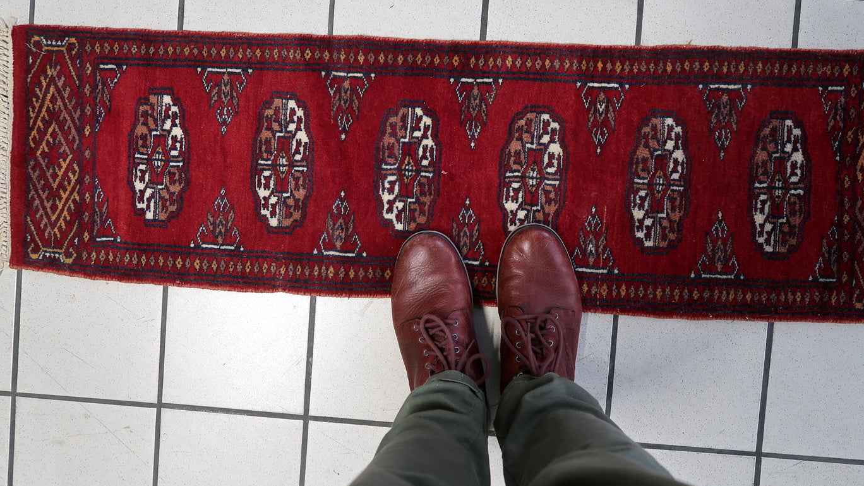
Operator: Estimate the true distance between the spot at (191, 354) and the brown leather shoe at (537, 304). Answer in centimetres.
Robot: about 45.8 cm
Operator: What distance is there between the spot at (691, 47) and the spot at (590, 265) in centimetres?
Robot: about 30.2 cm
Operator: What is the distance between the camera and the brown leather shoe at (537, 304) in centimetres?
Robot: about 87.1 cm
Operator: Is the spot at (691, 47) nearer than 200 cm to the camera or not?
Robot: yes
